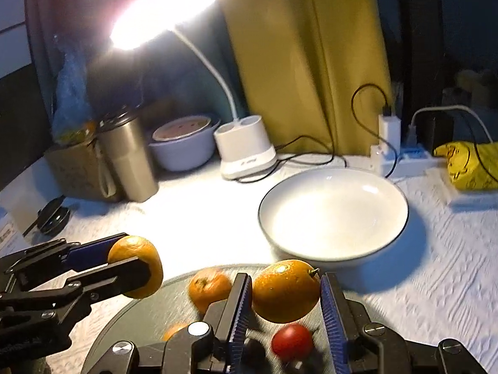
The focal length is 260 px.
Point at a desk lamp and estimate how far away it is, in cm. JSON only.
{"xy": [170, 4], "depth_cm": 22.3}
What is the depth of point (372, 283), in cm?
23.8
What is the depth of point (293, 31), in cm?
31.9
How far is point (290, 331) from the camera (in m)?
0.181
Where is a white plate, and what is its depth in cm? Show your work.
Location: (327, 214)
Edge pixels: (258, 215), (408, 215)
Span in the image = 408 - 258 = 150 px
Physical span ≈ 17.4 cm
Distance = focal length · physical span / span in the image = 260 · 17.4 / 150 = 30.2 cm
